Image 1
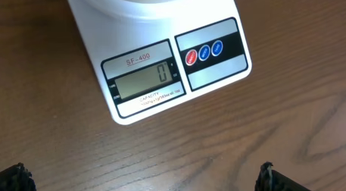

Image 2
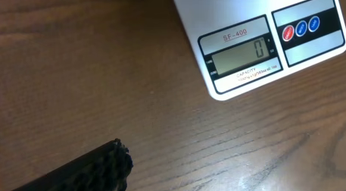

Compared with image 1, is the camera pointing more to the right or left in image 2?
left
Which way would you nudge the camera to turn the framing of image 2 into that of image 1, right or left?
right
